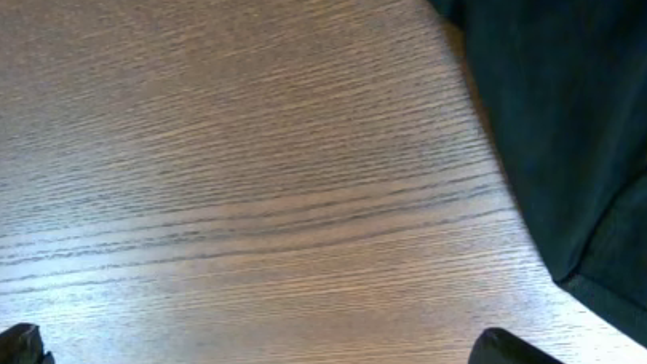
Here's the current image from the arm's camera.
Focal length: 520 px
Judging by depth only, is the spot at pixel 561,77 nearer to the viewer than the spot at pixel 489,269? Answer: yep
In the actual world, the spot at pixel 561,77 is how far from the spot at pixel 245,243 (millimetres)? Answer: 143mm
Between the spot at pixel 489,269 and the spot at pixel 478,209, how far is it (millimetres)? Answer: 32mm
The spot at pixel 245,243 and the spot at pixel 633,133: which is further from the camera? Answer: the spot at pixel 245,243
Need depth of the spot at pixel 478,209 from the camera. [millimetres] Answer: 220mm
